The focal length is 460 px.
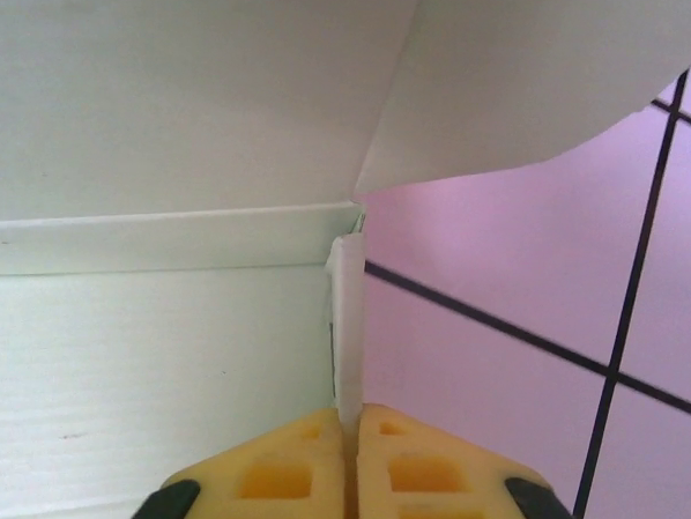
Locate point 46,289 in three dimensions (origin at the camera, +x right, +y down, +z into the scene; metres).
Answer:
(-0.076, 0.008, 0.115)

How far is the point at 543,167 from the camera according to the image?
153 mm

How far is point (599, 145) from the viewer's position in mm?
159

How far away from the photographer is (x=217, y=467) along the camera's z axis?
0.221 feet

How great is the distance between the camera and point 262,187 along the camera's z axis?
12.9 centimetres

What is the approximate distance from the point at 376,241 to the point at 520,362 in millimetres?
58

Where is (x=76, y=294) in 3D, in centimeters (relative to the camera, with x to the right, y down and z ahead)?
(-6.9, 0.9, 11.5)

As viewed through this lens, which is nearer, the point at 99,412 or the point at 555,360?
the point at 99,412

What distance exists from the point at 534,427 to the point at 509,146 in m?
0.089

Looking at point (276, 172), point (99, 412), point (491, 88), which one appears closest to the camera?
point (99, 412)

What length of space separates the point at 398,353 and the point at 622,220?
0.092 meters

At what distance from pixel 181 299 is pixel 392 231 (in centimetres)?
6.3

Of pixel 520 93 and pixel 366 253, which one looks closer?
pixel 366 253

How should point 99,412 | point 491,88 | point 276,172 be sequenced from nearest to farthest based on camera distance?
point 99,412
point 276,172
point 491,88

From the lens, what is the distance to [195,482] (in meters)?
0.063

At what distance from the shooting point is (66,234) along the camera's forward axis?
11.6 cm

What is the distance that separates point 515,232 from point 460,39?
6.6 cm

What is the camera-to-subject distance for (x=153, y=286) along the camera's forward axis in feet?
0.391

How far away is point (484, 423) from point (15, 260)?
0.135 meters

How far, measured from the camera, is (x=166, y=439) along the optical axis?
0.112m

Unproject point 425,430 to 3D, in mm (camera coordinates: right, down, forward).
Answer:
(14, 29, 78)

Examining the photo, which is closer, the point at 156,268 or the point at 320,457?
the point at 320,457

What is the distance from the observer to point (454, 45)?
15.1cm
